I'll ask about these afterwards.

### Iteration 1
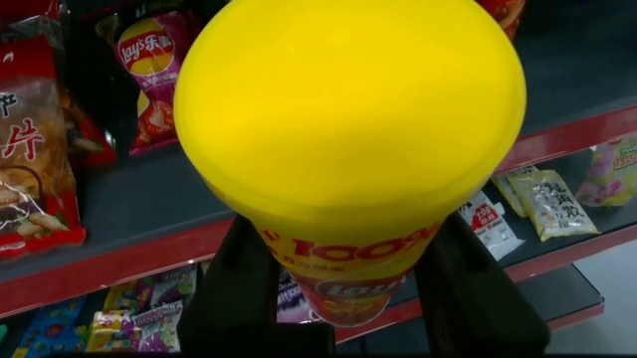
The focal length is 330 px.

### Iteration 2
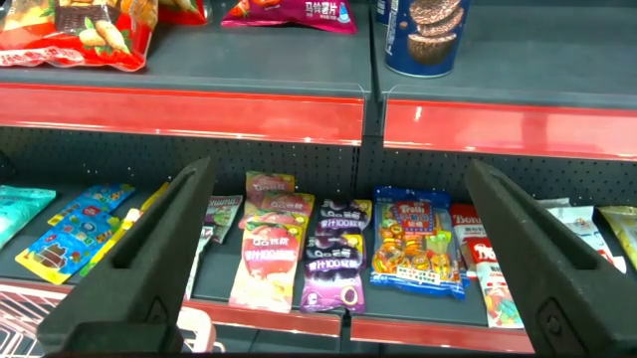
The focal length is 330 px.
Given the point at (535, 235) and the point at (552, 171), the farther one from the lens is the point at (552, 171).
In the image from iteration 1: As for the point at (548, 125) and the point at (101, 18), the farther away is the point at (101, 18).
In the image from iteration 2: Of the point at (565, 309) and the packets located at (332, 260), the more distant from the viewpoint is the packets located at (332, 260).
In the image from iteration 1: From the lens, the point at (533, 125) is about 0.396 m away.
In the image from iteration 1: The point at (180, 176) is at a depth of 0.427 m.
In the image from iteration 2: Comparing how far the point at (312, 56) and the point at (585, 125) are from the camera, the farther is the point at (312, 56).
